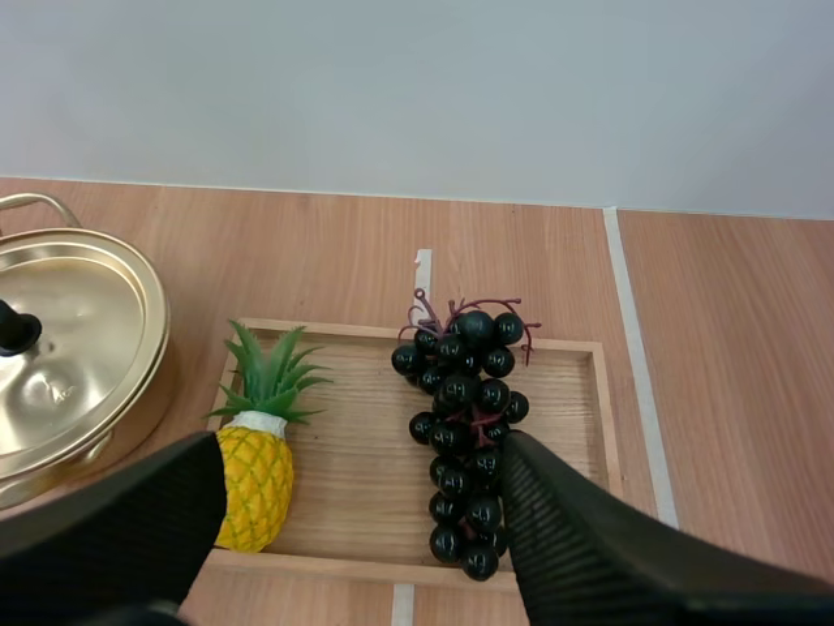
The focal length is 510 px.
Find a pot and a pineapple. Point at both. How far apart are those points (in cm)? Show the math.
Pot: at (87, 368), depth ≈ 28.8 cm
Pineapple: at (253, 446), depth ≈ 27.7 cm
Gap in the image plane ≈ 10.8 cm
Depth gap = 28.8 − 27.7 = 1.1 cm
Total distance = √(gap in the image plane² + depth gap²) = √(10.8² + 1.1²) = 10.9 cm
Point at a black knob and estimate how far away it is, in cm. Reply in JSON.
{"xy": [18, 326], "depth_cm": 28.3}
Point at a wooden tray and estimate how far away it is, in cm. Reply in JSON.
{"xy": [360, 522], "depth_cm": 30.7}
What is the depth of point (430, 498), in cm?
30.5
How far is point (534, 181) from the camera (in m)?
0.43
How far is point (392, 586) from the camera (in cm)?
29.6
